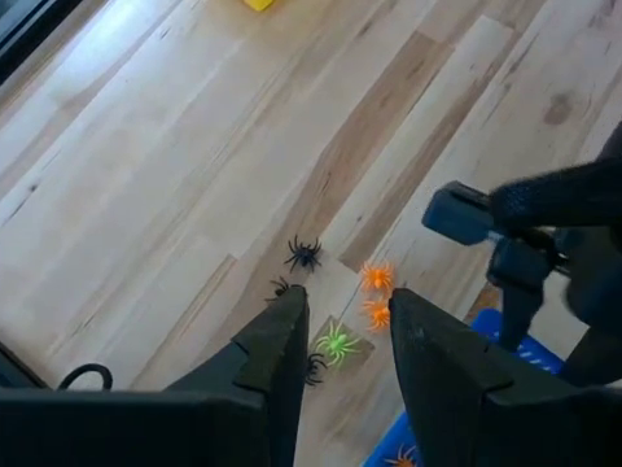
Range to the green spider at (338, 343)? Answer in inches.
12.9

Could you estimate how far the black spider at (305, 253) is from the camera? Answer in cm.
35.2

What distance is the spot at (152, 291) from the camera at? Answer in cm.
35.5

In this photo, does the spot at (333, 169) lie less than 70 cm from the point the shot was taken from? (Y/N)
Y

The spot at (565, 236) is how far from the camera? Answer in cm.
19.1

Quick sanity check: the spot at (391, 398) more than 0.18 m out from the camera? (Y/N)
Y

